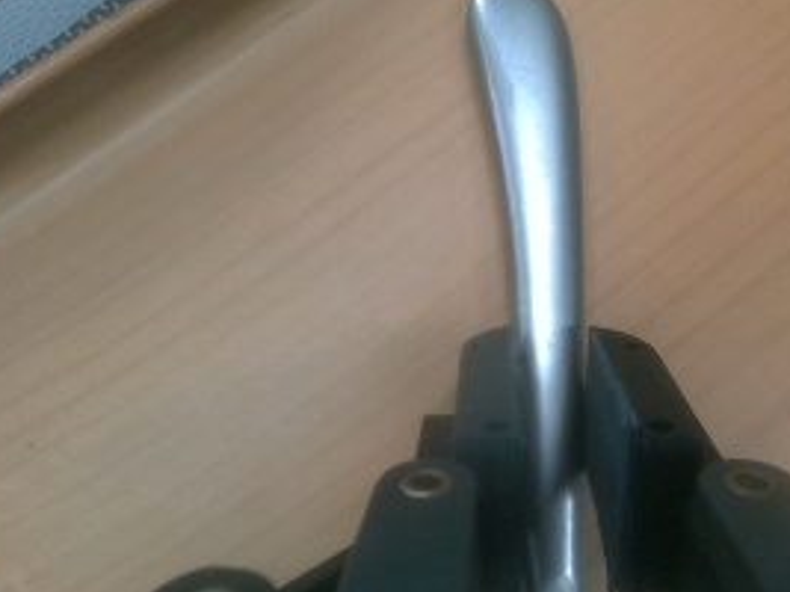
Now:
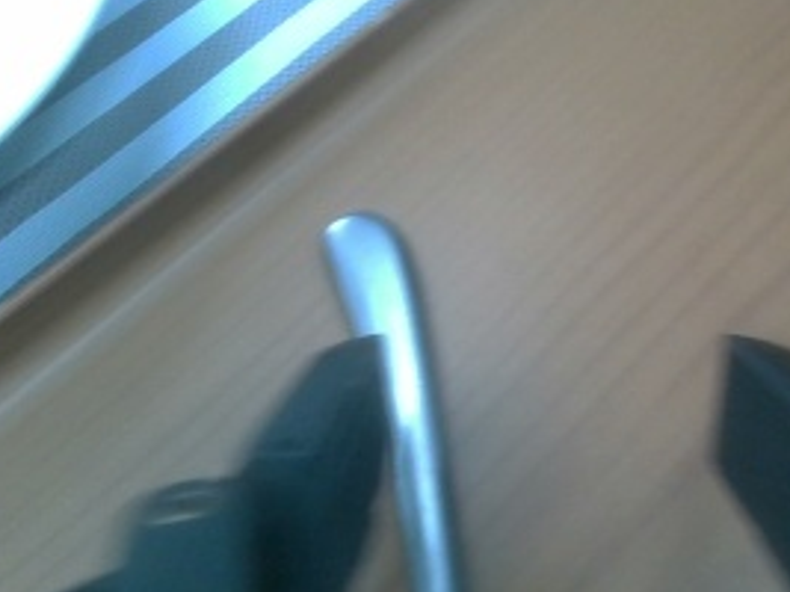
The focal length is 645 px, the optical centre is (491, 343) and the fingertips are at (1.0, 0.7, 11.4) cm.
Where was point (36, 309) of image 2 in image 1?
[137, 40]
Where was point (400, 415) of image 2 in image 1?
[540, 249]
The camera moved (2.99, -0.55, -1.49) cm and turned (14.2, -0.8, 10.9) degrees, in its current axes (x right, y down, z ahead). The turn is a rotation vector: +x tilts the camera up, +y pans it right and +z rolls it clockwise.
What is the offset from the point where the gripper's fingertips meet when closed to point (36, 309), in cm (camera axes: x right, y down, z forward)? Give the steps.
Same point in image 1: (137, 40)
Lens distortion: small
Corrected for the turn = (137, 40) rotated by (-14.2, 0.8, -10.9) degrees = (139, 283)
Disparity in x = 139 − 36 = 103 px
Pixels from centre = 139 − 491 = -352 px
Depth = (focal length × move right − pixels from centre × move ahead) ÷ disparity = (645 × 2.99 − (-352) × (-1.49)) ÷ 103 = (1928.55 − 524.48) ÷ 103 = 1404.07 ÷ 103 = 13.6 cm
Right of the camera = (x − centre x) × depth ÷ focal length = (36 − 491) × 13.6 ÷ 645 = -9.6 cm
Down from the camera = (y − centre y) × depth ÷ focal length = (309 − 343) × 13.6 ÷ 645 = -0.7 cm
From the fingertips = (right, down, depth) − fingertips = (-9.6, -0.7, 13.6) − (1.0, 0.7, 11.4) = (-10.6, -1.4, 2.2) cm
Between the fingers? no
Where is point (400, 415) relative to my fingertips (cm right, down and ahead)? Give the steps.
Same point in image 1: (540, 249)
Lens distortion: small
Corrected for the turn = (540, 249) rotated by (-14.2, 0.8, -10.9) degrees = (545, 400)
Disparity in x = 545 − 400 = 145 px
Pixels from centre = 545 − 491 = 54 px
Depth = (focal length × move right − pixels from centre × move ahead) ÷ disparity = (645 × 2.99 − 54 × (-1.49)) ÷ 145 = (1928.55 − (-80.46)) ÷ 145 = 2009.01 ÷ 145 = 13.9 cm
Right of the camera = (x − centre x) × depth ÷ focal length = (400 − 491) × 13.9 ÷ 645 = -2.0 cm
Down from the camera = (y − centre y) × depth ÷ focal length = (415 − 343) × 13.9 ÷ 645 = 1.6 cm
From the fingertips = (right, down, depth) − fingertips = (-2.0, 1.6, 13.9) − (1.0, 0.7, 11.4) = (-3.0, 0.9, 2.5) cm
Between the fingers? no
